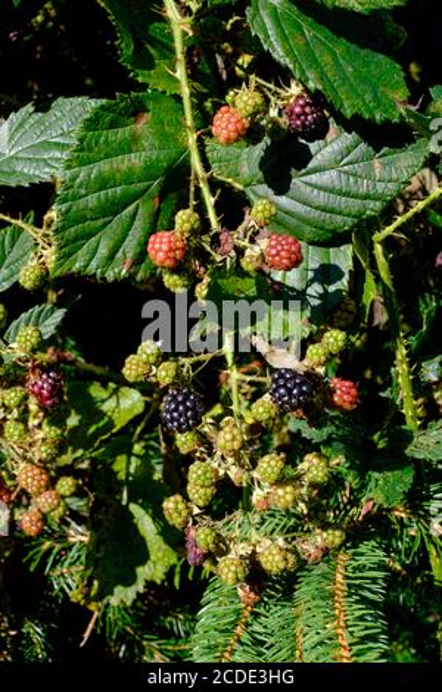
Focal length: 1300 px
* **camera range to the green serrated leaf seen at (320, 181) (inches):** 24
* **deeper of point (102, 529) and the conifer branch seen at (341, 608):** point (102, 529)
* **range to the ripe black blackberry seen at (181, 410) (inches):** 22
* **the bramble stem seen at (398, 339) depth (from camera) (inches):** 25
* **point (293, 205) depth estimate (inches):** 24
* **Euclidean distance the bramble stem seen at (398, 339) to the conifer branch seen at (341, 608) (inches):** 5
